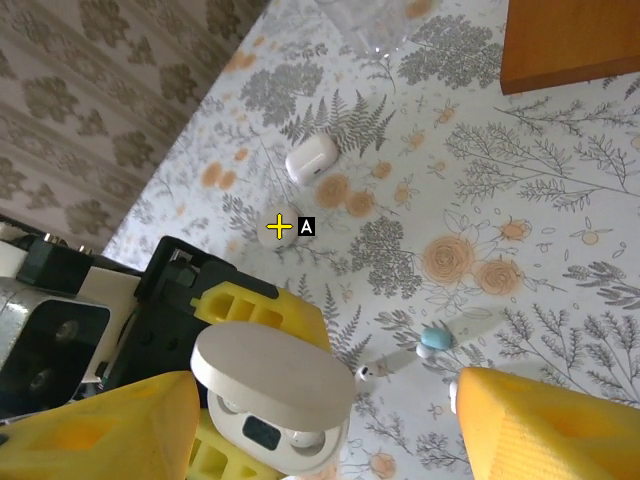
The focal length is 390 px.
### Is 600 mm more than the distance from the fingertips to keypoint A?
yep

